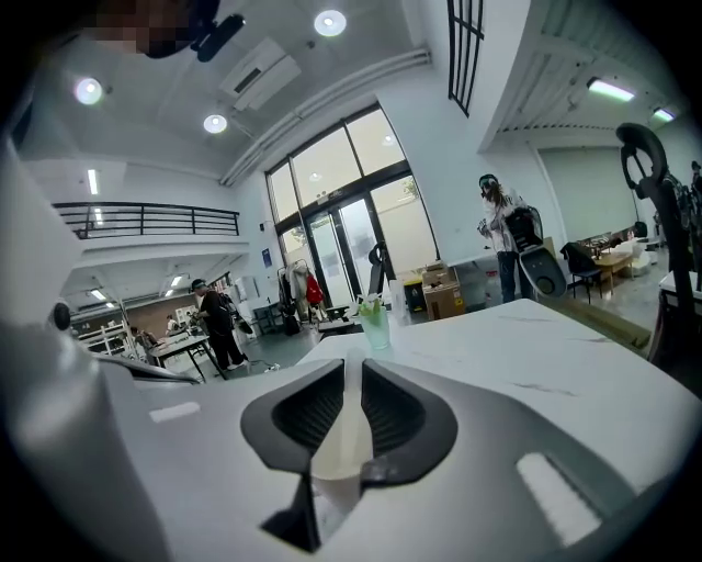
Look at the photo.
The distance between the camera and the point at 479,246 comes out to 2.21 m.
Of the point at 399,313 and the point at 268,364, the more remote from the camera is the point at 399,313.
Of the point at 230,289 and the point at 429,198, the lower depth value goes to the point at 429,198.
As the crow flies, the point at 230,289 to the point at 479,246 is 5.99 m.
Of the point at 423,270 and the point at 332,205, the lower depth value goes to the point at 423,270.
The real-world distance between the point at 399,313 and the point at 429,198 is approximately 2.01 m.
